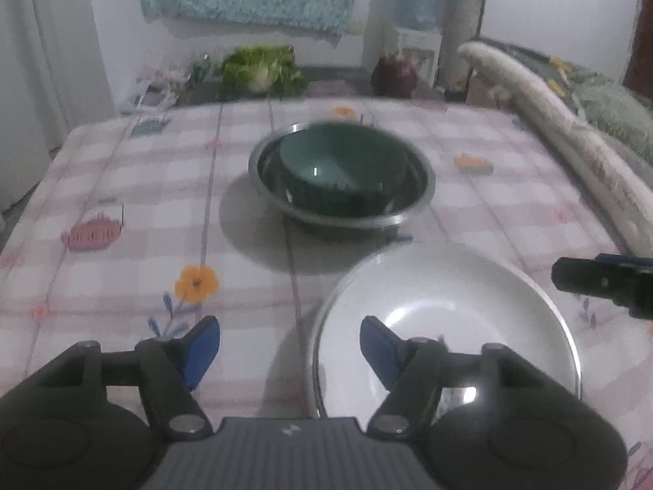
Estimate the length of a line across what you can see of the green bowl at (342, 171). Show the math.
Real span ≈ 10.7 cm
Opposite edges: (282, 169), (407, 169)
Span in the image = 407 − 282 = 125 px
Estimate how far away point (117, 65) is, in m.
1.444
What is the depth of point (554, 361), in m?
0.180
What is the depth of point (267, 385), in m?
0.214
